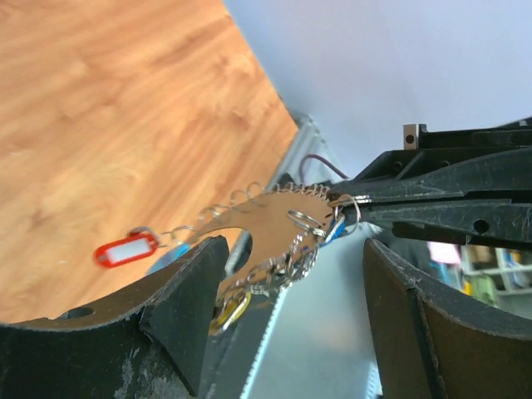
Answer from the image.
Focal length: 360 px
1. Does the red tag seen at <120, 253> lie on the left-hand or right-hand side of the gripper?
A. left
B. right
A
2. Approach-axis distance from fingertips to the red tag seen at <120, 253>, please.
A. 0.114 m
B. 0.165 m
A
